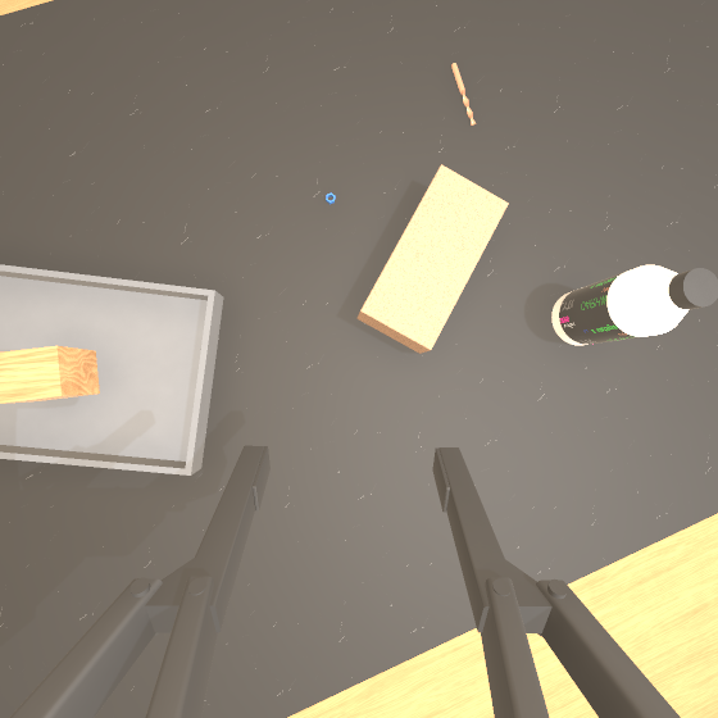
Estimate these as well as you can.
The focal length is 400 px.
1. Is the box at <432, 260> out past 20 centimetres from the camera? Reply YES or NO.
YES
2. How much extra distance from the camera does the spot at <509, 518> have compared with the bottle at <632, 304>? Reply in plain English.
Along the optical axis, the spot at <509, 518> is offset behind the bottle at <632, 304> by 9.7 centimetres.
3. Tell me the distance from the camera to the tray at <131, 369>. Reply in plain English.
Seen from the camera, the tray at <131, 369> lies at a depth of 41.4 centimetres.
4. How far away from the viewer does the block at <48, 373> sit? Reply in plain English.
Along the camera's viewing axis, the block at <48, 373> is 35.1 centimetres out.
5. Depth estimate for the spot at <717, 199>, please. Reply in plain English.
The spot at <717, 199> appears at a camera distance of 47.7 centimetres.
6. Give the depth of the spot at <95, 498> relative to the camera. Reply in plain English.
From where the picture was taken, the spot at <95, 498> is about 40.7 centimetres away.
